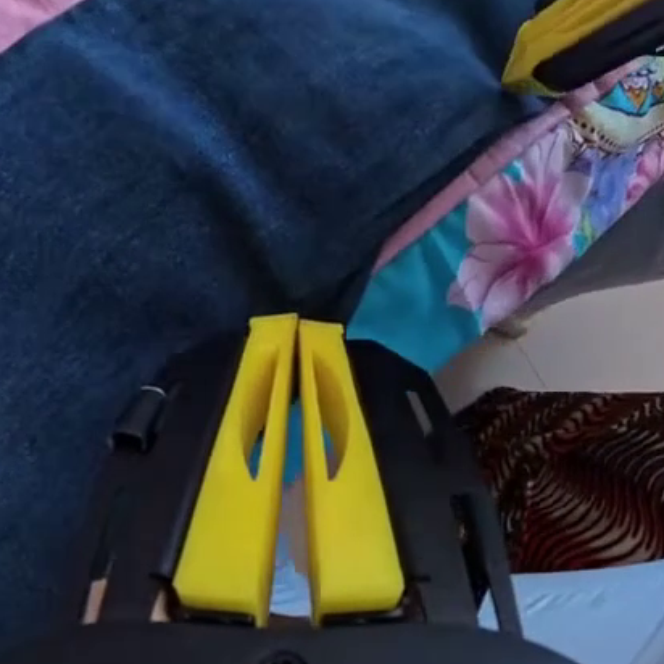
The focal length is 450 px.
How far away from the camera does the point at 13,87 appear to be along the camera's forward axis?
0.153m

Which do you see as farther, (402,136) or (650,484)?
(650,484)

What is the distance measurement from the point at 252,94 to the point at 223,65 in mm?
20

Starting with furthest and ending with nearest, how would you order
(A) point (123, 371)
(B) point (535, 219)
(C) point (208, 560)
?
(B) point (535, 219), (A) point (123, 371), (C) point (208, 560)

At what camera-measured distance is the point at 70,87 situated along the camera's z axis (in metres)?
0.158

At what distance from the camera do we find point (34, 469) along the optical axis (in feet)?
0.481

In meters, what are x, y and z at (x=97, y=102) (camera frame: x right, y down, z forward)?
(-0.097, -0.096, 0.160)

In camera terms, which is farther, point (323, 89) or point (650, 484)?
point (650, 484)

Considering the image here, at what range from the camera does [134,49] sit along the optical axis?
0.167 m

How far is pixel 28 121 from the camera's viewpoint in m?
0.154

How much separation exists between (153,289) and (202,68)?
0.320ft

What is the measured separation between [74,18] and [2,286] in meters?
0.133

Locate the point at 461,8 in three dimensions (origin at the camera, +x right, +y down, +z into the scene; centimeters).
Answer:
(6.6, -15.7, 18.6)

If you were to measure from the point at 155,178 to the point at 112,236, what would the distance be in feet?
0.094

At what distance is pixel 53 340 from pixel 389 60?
0.600 feet

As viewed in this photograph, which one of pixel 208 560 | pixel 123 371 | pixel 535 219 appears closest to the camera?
pixel 208 560

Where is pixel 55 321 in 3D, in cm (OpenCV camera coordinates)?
(-10.7, -0.4, 15.6)

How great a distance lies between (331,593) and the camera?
0.203ft

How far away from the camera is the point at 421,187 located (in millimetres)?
186

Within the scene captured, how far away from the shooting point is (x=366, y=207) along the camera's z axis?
0.182 metres

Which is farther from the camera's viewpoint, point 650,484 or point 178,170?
point 650,484

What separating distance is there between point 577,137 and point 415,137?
0.304 ft

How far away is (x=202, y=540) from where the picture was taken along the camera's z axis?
67 millimetres
